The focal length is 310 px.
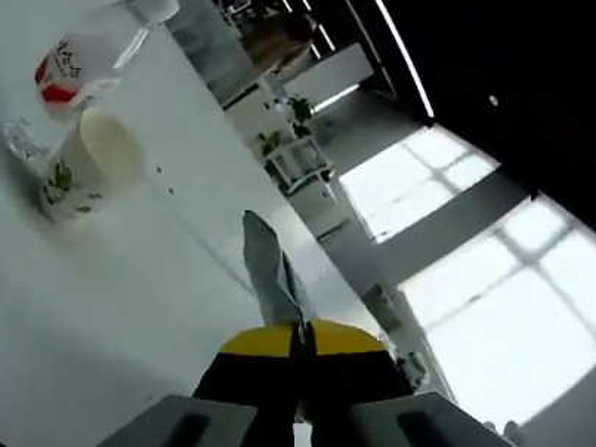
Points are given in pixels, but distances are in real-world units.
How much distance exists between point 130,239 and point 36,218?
11.2cm

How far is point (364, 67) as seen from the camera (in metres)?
5.34

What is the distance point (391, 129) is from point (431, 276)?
3.05 m

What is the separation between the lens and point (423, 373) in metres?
1.42

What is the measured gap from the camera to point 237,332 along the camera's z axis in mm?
384

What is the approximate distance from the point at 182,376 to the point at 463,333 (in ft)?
8.41

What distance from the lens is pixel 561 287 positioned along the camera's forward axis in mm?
1869

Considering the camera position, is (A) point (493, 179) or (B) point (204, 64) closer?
(B) point (204, 64)

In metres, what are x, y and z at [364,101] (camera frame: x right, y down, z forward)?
(1.357, -2.451, 5.898)

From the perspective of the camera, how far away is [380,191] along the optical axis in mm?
4051

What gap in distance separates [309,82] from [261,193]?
16.994 feet

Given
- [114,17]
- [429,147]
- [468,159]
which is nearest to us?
[114,17]

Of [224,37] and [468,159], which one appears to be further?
[468,159]

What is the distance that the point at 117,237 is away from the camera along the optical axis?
26.7cm

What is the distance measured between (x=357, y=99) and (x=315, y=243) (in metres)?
5.59

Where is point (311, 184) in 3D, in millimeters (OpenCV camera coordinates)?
(147, -434, 3450)

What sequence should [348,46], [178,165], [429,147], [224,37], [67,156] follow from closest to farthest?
1. [67,156]
2. [178,165]
3. [224,37]
4. [429,147]
5. [348,46]

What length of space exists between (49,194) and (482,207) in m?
3.42

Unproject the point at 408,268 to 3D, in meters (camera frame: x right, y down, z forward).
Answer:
(1.084, 0.464, 2.933)

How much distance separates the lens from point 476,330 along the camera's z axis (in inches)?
84.72

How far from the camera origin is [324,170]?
3486 millimetres

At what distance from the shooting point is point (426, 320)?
2496 millimetres
